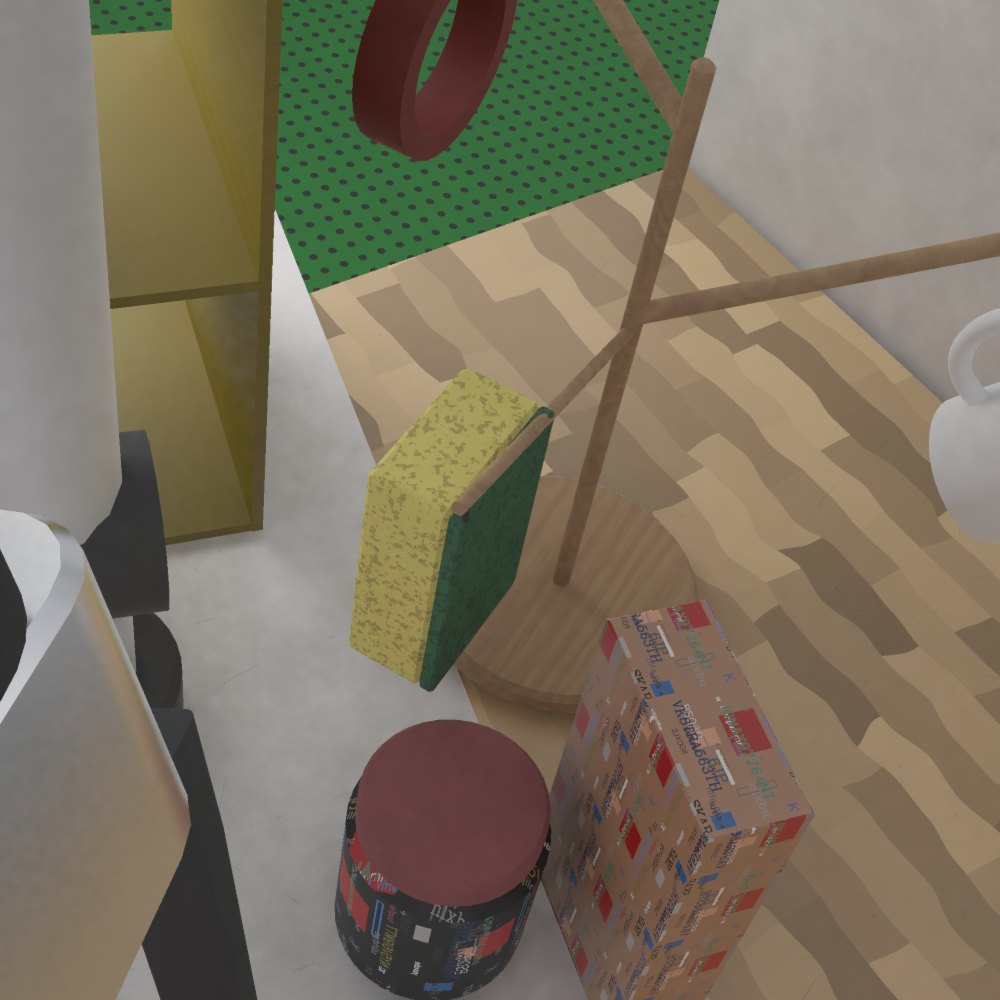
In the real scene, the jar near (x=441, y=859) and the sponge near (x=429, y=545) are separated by 117 mm, point to point.
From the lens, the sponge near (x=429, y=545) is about 545 mm away.
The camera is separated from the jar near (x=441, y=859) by 567 mm.
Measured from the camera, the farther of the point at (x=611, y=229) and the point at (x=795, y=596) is the point at (x=611, y=229).
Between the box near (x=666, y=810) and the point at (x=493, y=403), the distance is 157 mm.
